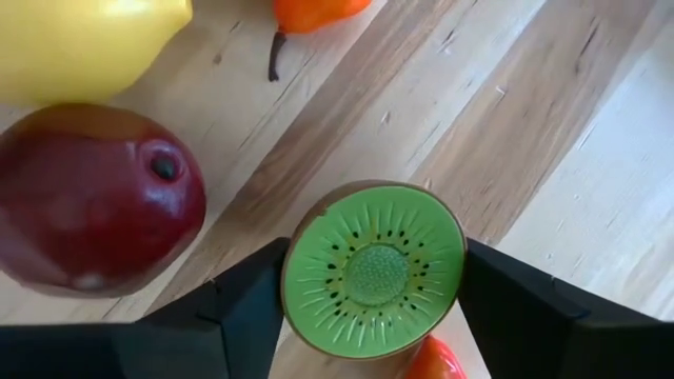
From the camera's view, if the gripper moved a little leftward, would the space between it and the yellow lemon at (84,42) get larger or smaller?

smaller

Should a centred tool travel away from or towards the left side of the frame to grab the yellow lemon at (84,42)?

towards

